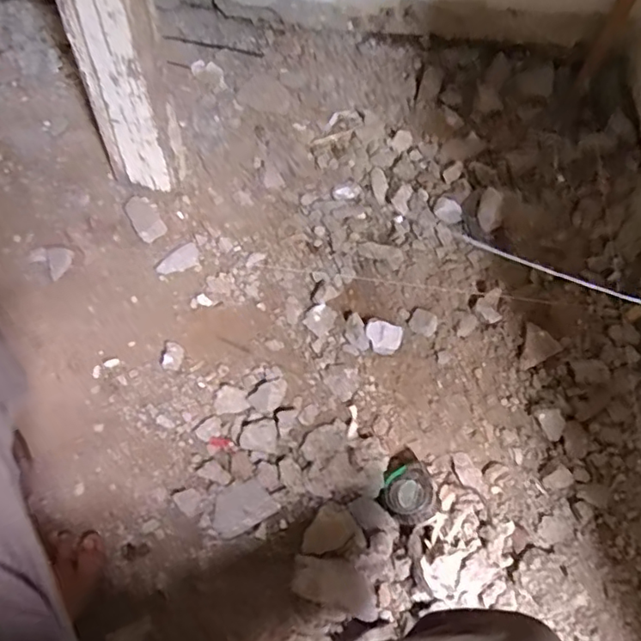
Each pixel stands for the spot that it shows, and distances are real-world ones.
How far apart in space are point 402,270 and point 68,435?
0.550 metres

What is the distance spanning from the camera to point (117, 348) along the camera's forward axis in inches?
33.53

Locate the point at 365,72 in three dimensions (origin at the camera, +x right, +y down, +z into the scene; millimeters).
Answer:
(86, -472, 1077)

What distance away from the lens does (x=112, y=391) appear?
0.831 metres

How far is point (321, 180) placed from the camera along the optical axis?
3.155 feet

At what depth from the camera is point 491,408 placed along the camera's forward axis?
2.687 feet

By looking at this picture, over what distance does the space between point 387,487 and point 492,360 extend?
0.826 ft

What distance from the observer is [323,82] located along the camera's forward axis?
1038 mm

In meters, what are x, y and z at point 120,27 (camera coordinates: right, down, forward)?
(-0.254, -0.373, 0.720)

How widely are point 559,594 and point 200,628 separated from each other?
1.511 feet

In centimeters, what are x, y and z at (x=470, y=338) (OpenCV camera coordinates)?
(22.6, 2.8, 85.2)

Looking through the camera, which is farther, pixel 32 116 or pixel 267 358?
pixel 32 116

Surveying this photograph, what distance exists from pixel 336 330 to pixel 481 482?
0.968ft

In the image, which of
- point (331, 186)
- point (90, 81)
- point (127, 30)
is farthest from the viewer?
point (331, 186)

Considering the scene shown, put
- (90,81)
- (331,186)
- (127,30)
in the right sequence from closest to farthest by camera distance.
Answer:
1. (127,30)
2. (90,81)
3. (331,186)

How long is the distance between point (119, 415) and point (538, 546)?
605 millimetres

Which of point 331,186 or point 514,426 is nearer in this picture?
point 514,426

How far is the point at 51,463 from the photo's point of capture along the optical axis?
2.619 feet

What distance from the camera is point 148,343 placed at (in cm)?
85.6

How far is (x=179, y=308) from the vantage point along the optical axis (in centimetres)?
87.4

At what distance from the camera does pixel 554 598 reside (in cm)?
71.9

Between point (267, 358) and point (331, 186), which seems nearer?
point (267, 358)

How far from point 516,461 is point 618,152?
55.8 centimetres
